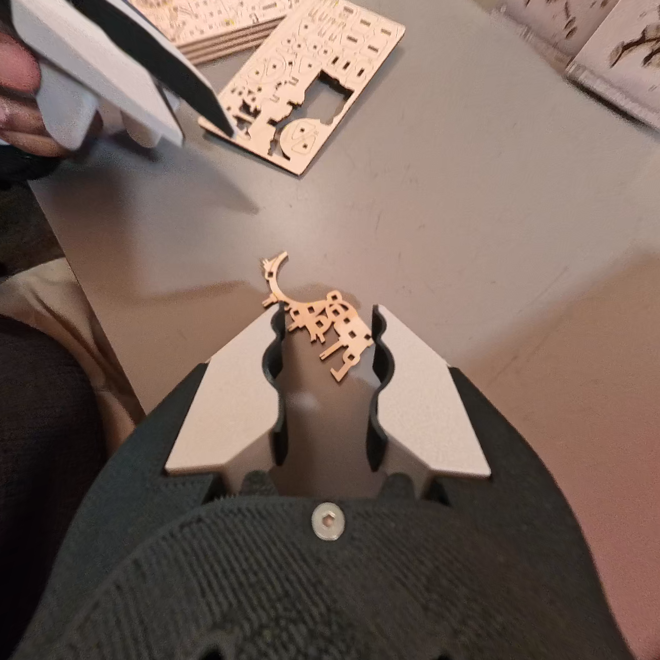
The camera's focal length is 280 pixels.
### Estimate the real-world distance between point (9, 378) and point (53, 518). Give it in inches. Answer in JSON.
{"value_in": 3.5}

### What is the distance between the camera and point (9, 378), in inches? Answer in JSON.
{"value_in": 6.7}

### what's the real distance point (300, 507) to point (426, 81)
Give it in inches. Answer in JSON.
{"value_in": 11.9}

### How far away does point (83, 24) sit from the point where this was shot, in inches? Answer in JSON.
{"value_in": 4.5}

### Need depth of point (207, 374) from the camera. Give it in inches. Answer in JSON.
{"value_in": 3.5}

